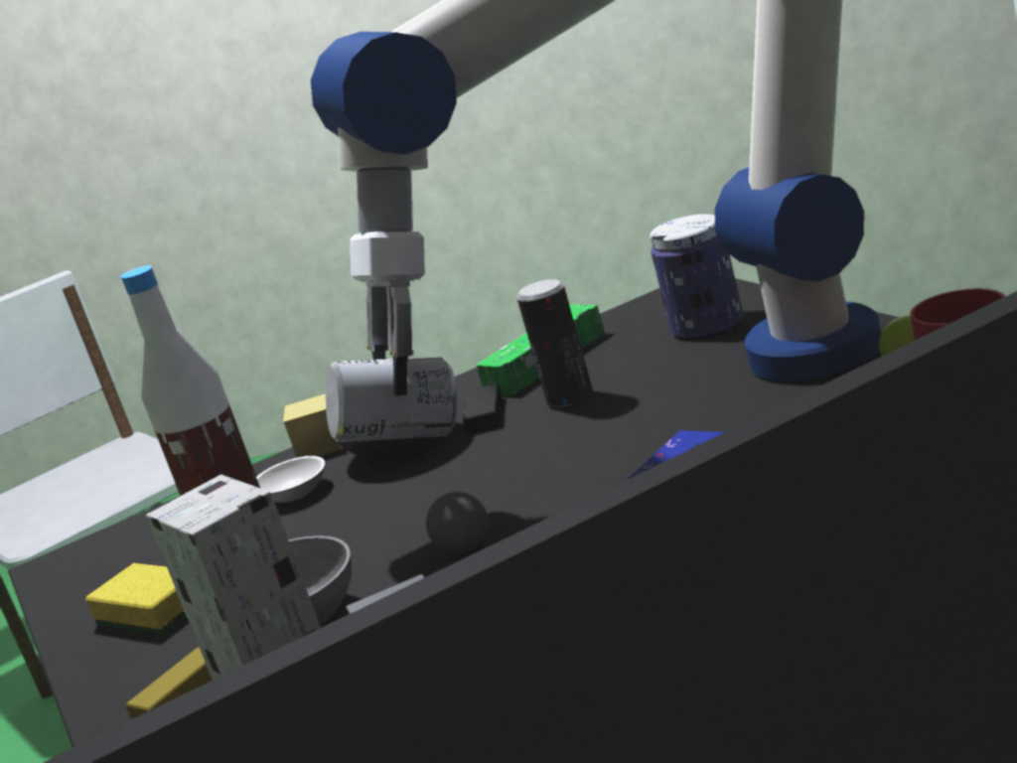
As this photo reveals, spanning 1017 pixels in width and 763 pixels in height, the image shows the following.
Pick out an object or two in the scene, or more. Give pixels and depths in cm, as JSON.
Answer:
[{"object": "ball", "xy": [457, 523], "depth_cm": 124.0}]

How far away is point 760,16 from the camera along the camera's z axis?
1365 millimetres

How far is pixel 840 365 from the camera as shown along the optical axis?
1405 millimetres

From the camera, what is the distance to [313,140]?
3763 millimetres

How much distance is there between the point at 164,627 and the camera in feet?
4.223

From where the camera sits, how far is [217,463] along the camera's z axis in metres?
1.350

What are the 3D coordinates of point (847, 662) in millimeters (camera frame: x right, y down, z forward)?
(192, 159, 793)

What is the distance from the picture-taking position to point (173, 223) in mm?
3903

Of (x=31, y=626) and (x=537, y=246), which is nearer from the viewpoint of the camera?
(x=31, y=626)

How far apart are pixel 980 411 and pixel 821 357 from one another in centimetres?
60.5

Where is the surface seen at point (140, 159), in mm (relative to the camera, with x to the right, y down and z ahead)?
(-1007, -608, 3844)

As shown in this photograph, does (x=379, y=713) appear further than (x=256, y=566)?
No

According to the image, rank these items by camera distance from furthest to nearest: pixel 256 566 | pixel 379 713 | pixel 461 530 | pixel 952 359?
pixel 461 530 > pixel 256 566 > pixel 952 359 > pixel 379 713

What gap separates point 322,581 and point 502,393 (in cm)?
42.0

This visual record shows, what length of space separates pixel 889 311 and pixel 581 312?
2.248 meters

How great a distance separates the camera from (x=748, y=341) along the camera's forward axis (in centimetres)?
146.9

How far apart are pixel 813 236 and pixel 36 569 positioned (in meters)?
0.891

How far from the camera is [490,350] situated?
154.69 inches
